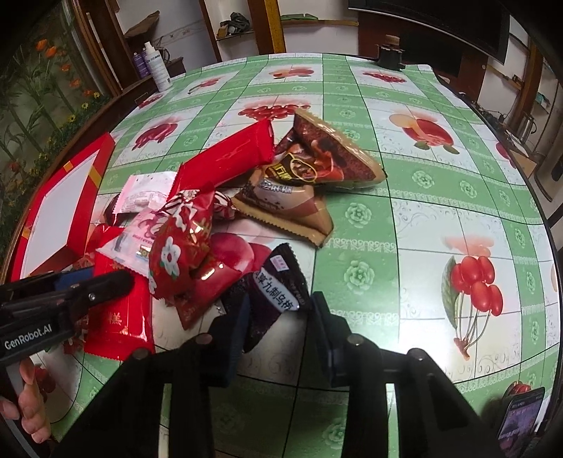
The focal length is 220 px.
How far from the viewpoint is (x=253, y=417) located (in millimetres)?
97

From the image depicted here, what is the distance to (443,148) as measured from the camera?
0.583 feet

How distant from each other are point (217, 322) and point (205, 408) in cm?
4.5

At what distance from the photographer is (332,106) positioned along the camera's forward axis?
23.4 cm

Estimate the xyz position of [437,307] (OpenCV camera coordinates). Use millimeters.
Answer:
(105, 43, 110)

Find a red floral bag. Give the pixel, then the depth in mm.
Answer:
(183, 240), 100 mm

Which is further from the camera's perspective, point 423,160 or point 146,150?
point 146,150

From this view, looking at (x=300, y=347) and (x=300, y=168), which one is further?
(x=300, y=168)

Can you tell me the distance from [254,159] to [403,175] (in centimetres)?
13.2

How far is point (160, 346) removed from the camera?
124 millimetres

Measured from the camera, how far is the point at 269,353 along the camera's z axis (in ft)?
0.380

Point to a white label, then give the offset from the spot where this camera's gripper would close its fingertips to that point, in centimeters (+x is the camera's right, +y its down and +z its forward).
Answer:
(278, 289), offset (-0.1, -1.3, -2.3)

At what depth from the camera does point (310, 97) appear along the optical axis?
10.07 inches

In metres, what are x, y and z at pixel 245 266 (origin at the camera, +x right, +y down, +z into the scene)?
(-0.022, 0.016, 0.145)

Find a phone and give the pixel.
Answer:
(521, 412)

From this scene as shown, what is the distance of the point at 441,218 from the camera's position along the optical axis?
0.457ft

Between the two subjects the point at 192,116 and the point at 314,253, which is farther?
the point at 192,116

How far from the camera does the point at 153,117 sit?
326 mm

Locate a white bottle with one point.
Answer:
[158,67]

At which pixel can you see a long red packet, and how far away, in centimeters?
(229,159), 15.8 centimeters

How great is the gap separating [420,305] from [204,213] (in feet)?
0.474

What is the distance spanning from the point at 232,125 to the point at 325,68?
277 mm
